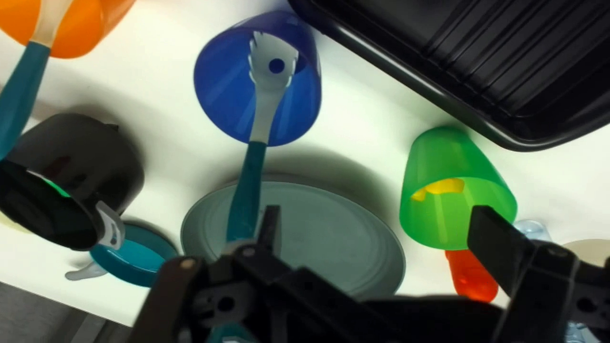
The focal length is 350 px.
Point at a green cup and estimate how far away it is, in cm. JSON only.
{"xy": [440, 164], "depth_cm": 24.3}
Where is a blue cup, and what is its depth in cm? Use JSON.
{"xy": [226, 90], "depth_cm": 23.5}
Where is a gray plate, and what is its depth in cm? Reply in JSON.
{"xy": [329, 228], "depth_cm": 39.4}
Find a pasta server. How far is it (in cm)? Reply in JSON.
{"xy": [260, 124], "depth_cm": 23.4}
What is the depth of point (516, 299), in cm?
8.6
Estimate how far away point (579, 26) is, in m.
0.226
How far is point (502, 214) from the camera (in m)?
0.248
